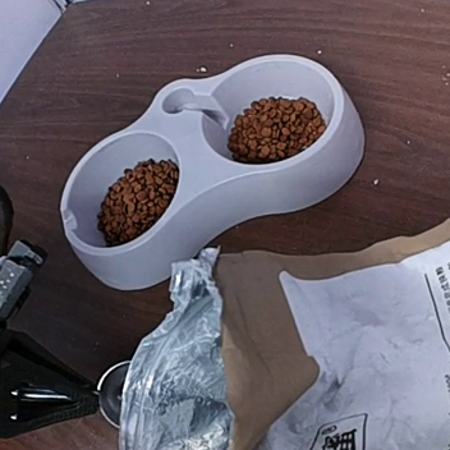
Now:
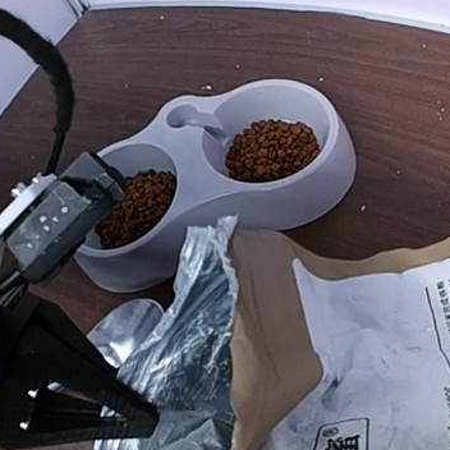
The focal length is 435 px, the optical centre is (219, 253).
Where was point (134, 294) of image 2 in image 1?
[144, 291]
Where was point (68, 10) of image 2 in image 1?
[51, 5]
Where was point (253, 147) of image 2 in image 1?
[256, 127]
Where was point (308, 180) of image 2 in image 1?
[316, 158]
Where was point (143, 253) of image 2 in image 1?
[149, 248]
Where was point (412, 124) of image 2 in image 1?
[418, 92]
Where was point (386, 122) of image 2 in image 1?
[391, 91]
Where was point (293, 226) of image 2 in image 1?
[303, 207]
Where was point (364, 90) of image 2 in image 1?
[365, 59]
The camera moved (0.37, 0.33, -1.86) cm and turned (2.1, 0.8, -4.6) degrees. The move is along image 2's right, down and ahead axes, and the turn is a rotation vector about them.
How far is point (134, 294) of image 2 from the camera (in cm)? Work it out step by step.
In image 1: (144, 291)
Lens distortion: small
Without the rotation = (144, 291) rotated by (-2.1, -0.8, 4.6) degrees = (134, 301)
Shift in y = 301 - 294 = 7 px, too small to triangulate
Depth ≈ 41.6 cm
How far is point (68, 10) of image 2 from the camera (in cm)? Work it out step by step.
In image 1: (51, 5)
Lens distortion: too large to triangulate
Depth ≈ 73.7 cm
